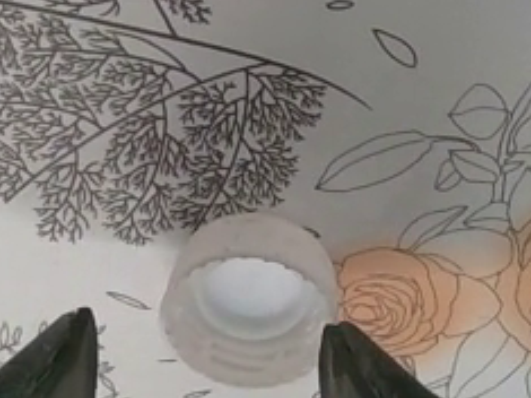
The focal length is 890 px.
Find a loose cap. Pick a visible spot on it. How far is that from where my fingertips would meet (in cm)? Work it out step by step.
Where the fingertips would meet: at (206, 337), depth ~ 14.9 cm
Loose cap: at (251, 299), depth ~ 15.6 cm
Ahead = object depth - fingertip depth = 15.6 - 14.9 = 0.7 cm
Right of the fingertips ~ 0.8 cm
Down from the fingertips ~ -0.6 cm
Total distance = sqrt(ahead**2 + right**2 + down**2) = sqrt(0.7**2 + 0.8**2 + (-0.6)**2) = 1.2 cm
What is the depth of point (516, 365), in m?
0.170
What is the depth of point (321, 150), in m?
0.150
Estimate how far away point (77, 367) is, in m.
0.128
